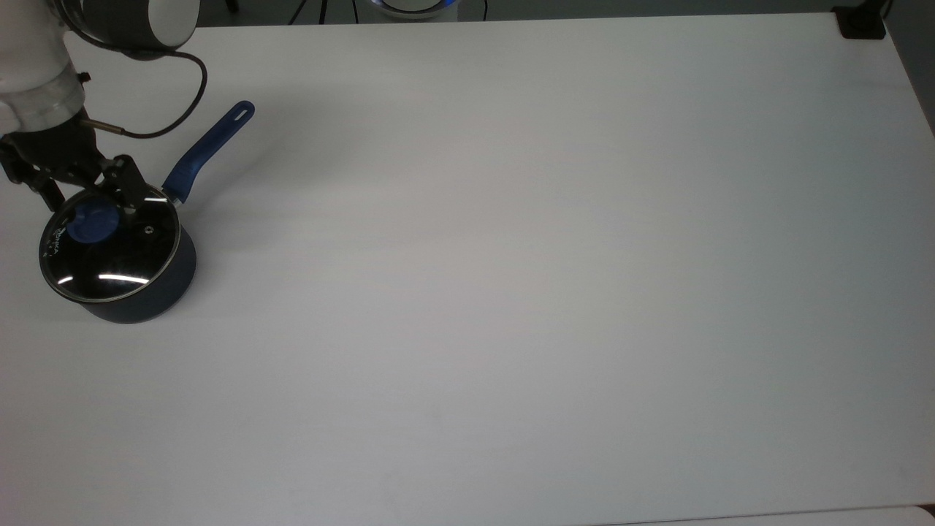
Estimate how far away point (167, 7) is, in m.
0.568
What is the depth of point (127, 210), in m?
0.746
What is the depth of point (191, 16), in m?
0.597
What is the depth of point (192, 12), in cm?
59.7
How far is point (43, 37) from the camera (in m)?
0.570
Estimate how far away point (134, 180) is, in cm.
71.6
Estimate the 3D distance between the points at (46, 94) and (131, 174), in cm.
13.1
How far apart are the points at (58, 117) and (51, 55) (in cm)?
6.0
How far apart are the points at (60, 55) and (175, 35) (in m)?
0.110
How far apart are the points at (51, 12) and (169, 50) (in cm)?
10.8
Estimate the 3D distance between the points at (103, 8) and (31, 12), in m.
0.058
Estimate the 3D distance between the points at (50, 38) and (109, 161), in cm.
14.6
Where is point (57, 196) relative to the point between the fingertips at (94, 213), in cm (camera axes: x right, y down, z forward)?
-3.9, -2.0, -0.9
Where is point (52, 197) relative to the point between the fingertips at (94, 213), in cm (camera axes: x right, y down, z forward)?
-3.9, -1.7, -1.8
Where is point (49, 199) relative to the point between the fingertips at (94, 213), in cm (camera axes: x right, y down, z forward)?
-3.9, -1.5, -2.4
